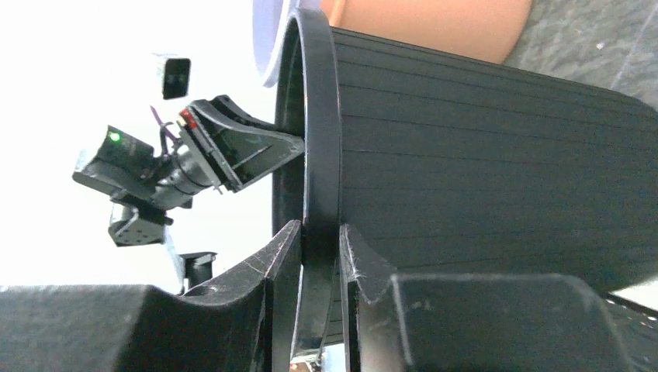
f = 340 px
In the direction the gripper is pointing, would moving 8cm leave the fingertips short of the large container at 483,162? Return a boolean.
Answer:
false
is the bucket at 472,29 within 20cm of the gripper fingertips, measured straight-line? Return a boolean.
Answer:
false
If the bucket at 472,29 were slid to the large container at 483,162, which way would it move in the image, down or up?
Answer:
down
